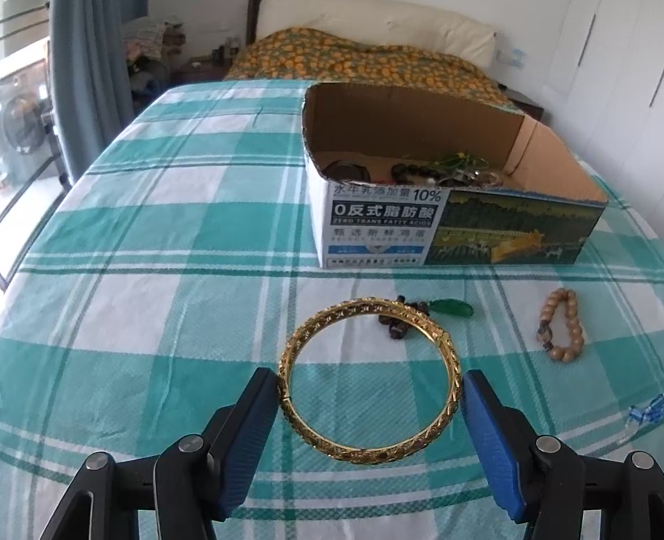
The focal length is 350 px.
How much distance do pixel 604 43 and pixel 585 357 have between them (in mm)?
2641

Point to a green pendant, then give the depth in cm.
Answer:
(455, 308), 24.4 cm

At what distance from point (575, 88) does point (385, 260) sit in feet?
8.982

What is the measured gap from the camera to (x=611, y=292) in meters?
0.280

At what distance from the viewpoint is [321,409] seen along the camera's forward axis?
190mm

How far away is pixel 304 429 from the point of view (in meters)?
0.103

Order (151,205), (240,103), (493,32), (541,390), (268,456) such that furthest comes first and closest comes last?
(493,32) → (240,103) → (151,205) → (541,390) → (268,456)

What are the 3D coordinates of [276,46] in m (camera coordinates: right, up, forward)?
(-0.358, 1.314, 1.716)

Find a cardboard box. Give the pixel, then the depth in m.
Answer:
(382, 229), 0.247 m

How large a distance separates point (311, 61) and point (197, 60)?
3.028 feet

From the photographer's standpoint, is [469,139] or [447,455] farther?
[469,139]

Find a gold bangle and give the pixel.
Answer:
[371, 451]

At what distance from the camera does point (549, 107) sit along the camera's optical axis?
2.194 meters

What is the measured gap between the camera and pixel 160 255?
26.7 centimetres

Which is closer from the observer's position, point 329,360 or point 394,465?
point 394,465

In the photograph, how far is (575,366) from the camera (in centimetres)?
21.5

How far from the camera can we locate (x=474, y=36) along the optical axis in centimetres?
186.5

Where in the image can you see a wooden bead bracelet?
[561, 325]

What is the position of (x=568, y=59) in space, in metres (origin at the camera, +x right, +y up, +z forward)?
(1.770, 1.691, 1.841)

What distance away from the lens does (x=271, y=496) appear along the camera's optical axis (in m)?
0.150

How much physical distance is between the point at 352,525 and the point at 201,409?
0.107 metres
